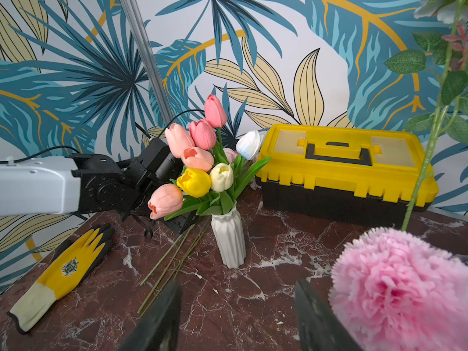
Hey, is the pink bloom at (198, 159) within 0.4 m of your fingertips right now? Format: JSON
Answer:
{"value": true}
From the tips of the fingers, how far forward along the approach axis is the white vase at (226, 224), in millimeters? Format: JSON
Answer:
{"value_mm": 242}
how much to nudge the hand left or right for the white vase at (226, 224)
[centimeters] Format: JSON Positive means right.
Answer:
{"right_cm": -2.2}
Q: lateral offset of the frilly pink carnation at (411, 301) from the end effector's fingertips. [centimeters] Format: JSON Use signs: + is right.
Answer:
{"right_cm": 9.4}
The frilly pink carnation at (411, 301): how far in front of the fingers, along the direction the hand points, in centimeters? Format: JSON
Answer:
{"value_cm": 0.9}
